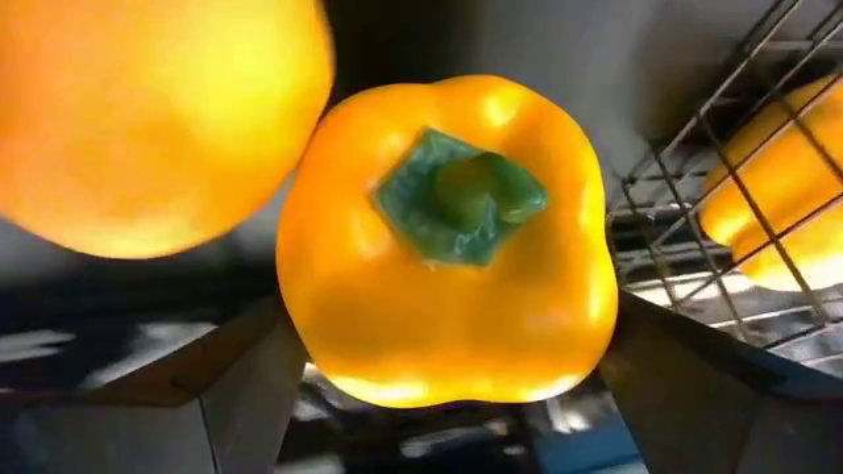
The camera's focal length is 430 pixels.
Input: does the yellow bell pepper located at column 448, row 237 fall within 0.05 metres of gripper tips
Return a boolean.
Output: true
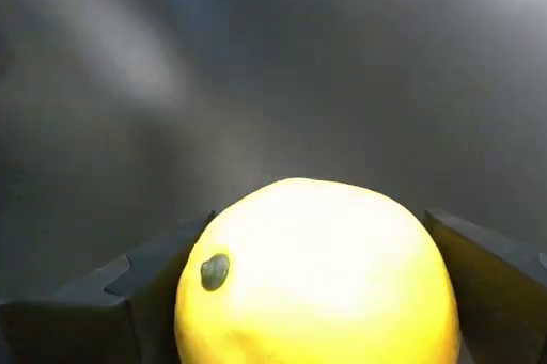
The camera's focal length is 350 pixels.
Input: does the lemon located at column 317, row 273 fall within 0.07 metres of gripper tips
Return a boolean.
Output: true
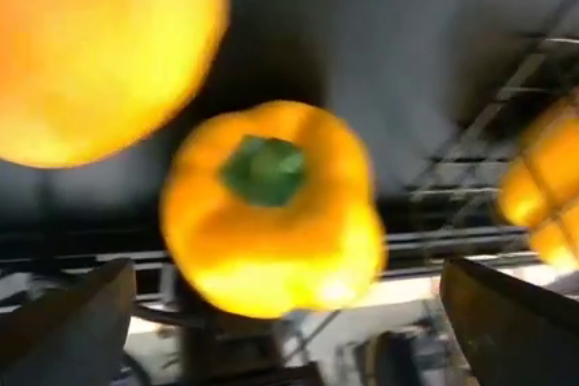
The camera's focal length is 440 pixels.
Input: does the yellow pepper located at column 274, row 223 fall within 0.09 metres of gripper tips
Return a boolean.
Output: true
